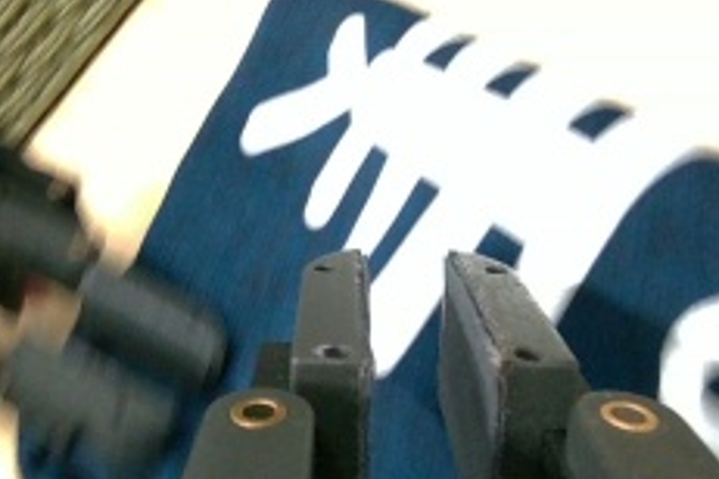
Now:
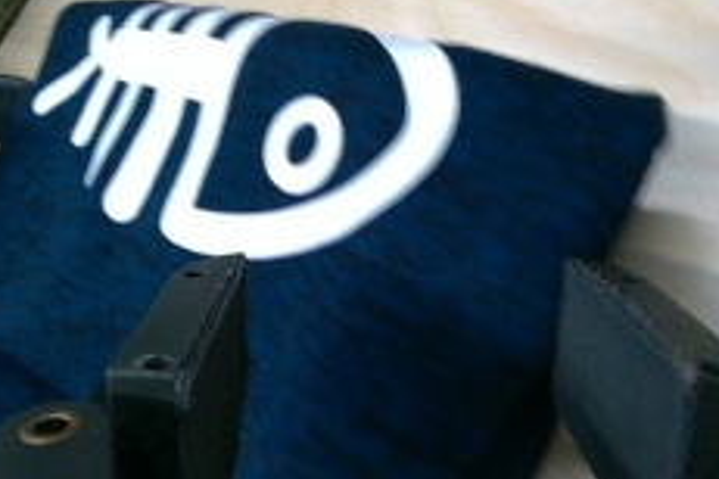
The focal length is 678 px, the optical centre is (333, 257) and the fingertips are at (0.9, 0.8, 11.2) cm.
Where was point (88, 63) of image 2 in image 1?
[330, 95]
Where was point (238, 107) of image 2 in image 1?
[609, 267]
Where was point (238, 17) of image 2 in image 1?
[618, 110]
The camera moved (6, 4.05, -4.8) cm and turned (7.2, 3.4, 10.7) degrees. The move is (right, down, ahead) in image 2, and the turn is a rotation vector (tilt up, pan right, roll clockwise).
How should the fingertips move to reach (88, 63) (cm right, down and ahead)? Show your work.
Same point in image 1: (330, 95)
Lens distortion: small
Without the rotation = (330, 95) rotated by (-7.2, -3.4, -10.7) degrees = (269, 189)
Parallax in x = 269 - 88 = 181 px
Pixels from centre = 269 - 333 = -64 px
Depth = (focal length × move right - pixels from centre × move ahead) / parallax = (678 × 6 - (-64) × (-4.8)) / 181 = (4068 - 307.2) / 181 = 3760.8 / 181 = 20.8 cm
Right of the camera = (x - centre x) × depth / focal length = (88 - 333) × 20.8 / 678 = -7.5 cm
Down from the camera = (y - centre y) × depth / focal length = (63 - 257) × 20.8 / 678 = -6.0 cm
Offset = (right, down, depth) - fingertips = (-7.5, -6.0, 20.8) - (0.9, 0.8, 11.2) = (-8.4, -6.8, 9.6) cm
Between the fingers? no
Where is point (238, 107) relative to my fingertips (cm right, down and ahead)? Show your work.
Same point in image 1: (609, 267)
Lens distortion: small
Without the rotation = (609, 267) rotated by (-7.2, -3.4, -10.7) degrees = (570, 304)
Parallax in x = 570 - 238 = 332 px
Pixels from centre = 570 - 333 = 237 px
Depth = (focal length × move right - pixels from centre × move ahead) / parallax = (678 × 6 - 237 × (-4.8)) / 332 = (4068 - (-1137.6)) / 332 = 5205.6 / 332 = 15.7 cm
Right of the camera = (x - centre x) × depth / focal length = (238 - 333) × 15.7 / 678 = -2.2 cm
Down from the camera = (y - centre y) × depth / focal length = (107 - 257) × 15.7 / 678 = -3.5 cm
Offset = (right, down, depth) - fingertips = (-2.2, -3.5, 15.7) - (0.9, 0.8, 11.2) = (-3.1, -4.3, 4.5) cm
Between the fingers? no
